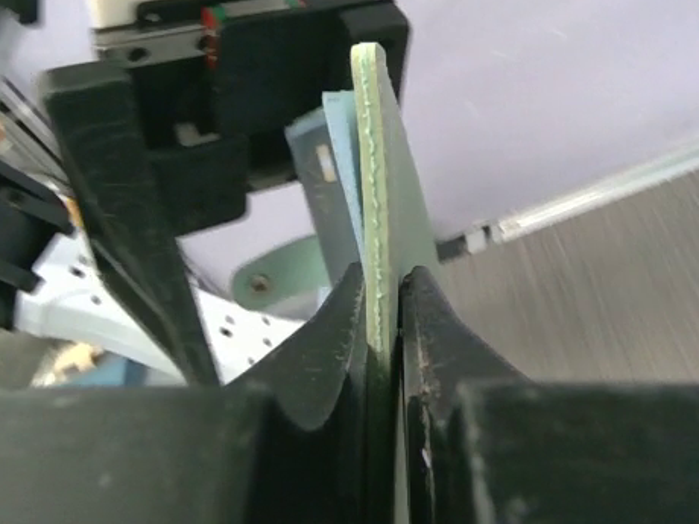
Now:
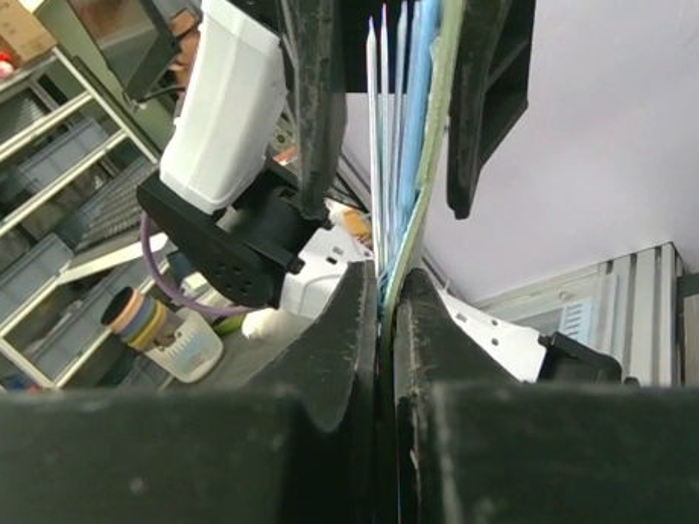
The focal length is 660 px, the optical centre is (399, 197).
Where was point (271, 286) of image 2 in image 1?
[1, 309]
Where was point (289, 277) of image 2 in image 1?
[22, 297]
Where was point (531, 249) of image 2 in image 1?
[283, 230]
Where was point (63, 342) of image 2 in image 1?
out of view
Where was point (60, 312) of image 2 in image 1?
out of view
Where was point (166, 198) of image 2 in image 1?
out of view
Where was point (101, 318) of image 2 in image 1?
out of view
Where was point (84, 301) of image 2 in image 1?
out of view
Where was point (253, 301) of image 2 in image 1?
out of view
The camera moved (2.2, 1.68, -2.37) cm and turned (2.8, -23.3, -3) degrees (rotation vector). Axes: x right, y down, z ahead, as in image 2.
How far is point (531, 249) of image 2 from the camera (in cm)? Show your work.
Match in image 1: (283, 230)
Lens distortion: small
Corrected for the turn = (283, 230) rotated by (-2.8, 23.3, 3) degrees = (553, 264)
Disparity in x = 553 - 531 = 22 px
Pixels from centre = 553 - 399 = 154 px
Depth = (focal length * move right - pixels from centre * move ahead) / disparity = (660 * 2.2 - 154 * (-2.37)) / 22 = (1452 - (-364.98)) / 22 = 1816.98 / 22 = 82.6 cm
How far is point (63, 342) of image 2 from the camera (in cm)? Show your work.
Match in image 1: out of view, so can't triangulate
Depth by eye ≈ 350.2 cm
